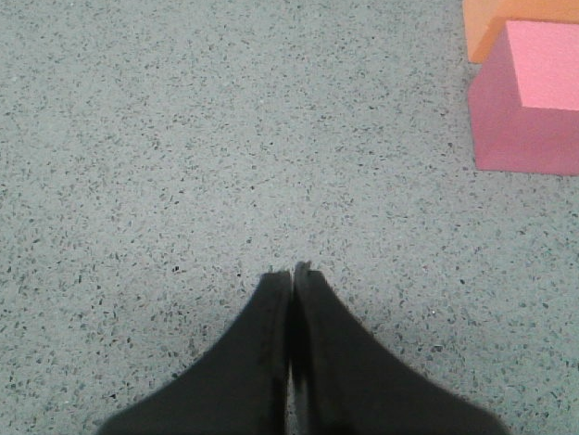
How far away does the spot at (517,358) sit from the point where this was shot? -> Around 22.1 cm.
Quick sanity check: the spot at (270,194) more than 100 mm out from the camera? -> yep
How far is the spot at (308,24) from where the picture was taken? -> That's 31.4 cm.
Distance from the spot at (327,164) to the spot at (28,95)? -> I'd say 19.3 cm.
